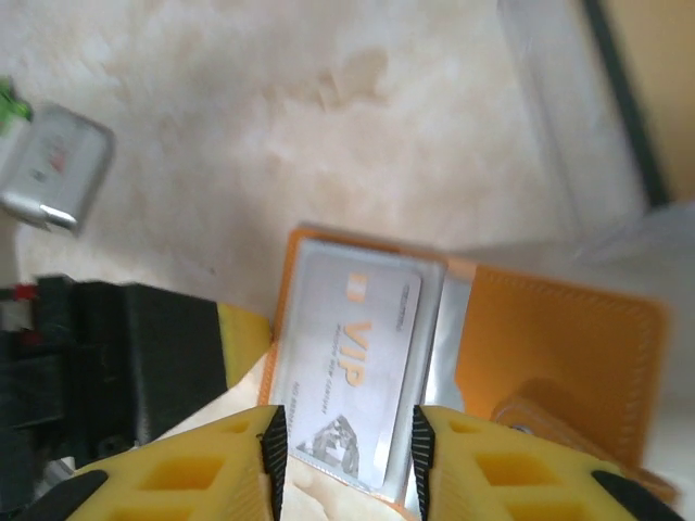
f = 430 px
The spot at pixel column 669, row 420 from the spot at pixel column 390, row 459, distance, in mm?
approx 94 mm
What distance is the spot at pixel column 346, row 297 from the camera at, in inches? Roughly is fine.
It's 7 in away.
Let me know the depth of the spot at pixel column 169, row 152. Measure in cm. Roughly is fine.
I'd say 27 cm.
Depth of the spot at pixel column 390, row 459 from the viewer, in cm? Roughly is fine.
About 17 cm.
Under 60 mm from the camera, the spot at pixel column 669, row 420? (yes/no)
No.
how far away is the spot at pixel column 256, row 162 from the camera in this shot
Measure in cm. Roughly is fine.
Roughly 23 cm.
